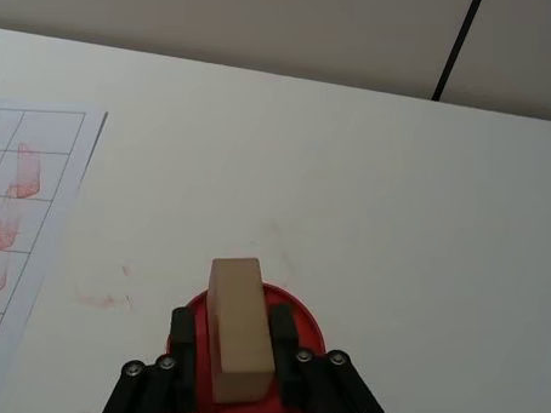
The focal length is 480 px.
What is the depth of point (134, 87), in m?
0.303
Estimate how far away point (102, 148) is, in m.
0.273
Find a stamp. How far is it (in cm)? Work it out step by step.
Position in the image: (236, 326)
Edge pixels: (235, 259), (245, 402)
Size in pixels = sqrt((245 - 235)^2 + (402 - 259)^2) = 143 px
Actual size: about 4.8 cm
Distance from the camera = focal length * actual size / size in pixels = 480 * 4.8 / 143 = 16.1 cm
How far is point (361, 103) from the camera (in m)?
0.297
